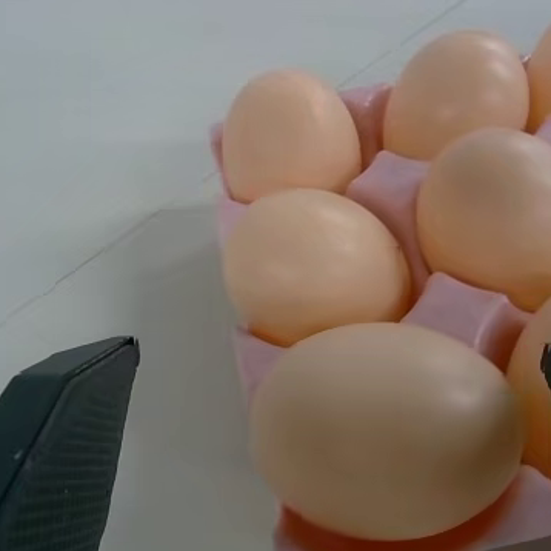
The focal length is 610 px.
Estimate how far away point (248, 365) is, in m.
0.127
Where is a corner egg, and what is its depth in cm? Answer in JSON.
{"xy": [387, 430], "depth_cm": 9.4}
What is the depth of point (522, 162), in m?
0.124
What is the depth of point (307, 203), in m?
0.131
